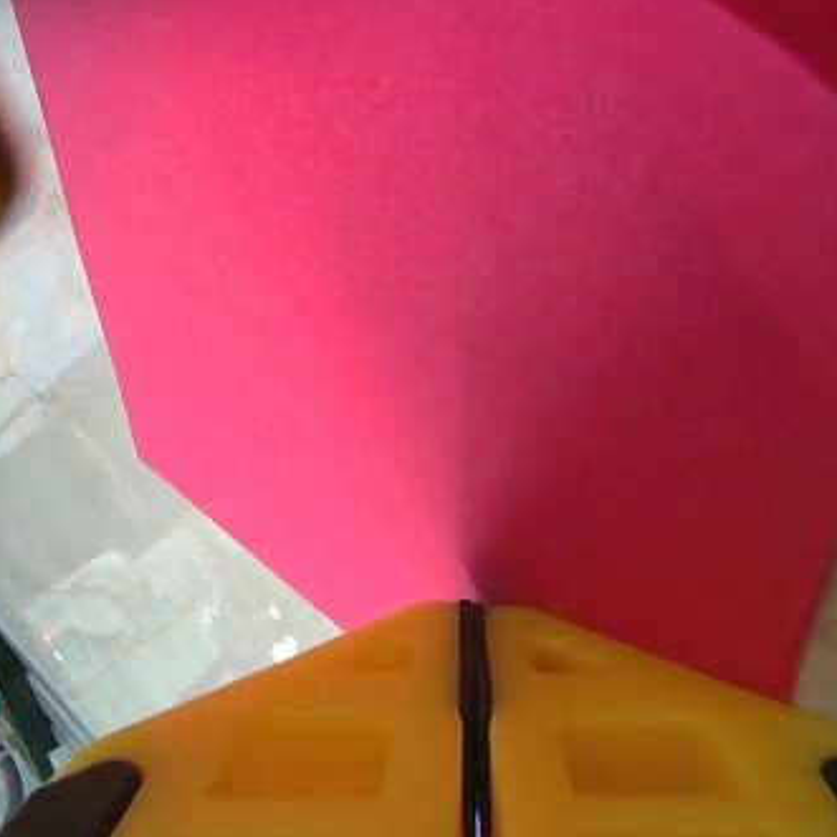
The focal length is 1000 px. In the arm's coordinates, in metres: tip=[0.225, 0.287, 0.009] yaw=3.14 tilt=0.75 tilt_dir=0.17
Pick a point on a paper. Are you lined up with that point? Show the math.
Paper: pixel (501, 29)
Spot straight below the gripper: (496, 637)
Gap right in the image ≈ 0.002 m
Gap up in the image ≈ 0.060 m
Image right, in the arm's axes = (cos(yaw), sin(yaw)) = (cos(3.14), sin(3.14)) = (-1.000, 0.002)
Image up, in the arm's axes = (-sin(yaw), cos(yaw)) = (-0.002, -1.000)
Move = gap right * image right + gap up * image up = 0.002 * (-1.000, 0.002) + 0.060 * (-0.002, -1.000) = (-0.002, -0.060) m
Target = tip + move = (0.225, 0.287) + (-0.002, -0.060) = (0.223, 0.227) m
Length of the move = sqrt((-0.002)^2 + (-0.060)^2) = 0.060 m
Lined up (within 0.02 m)? 0.060 >= 0.02, so no
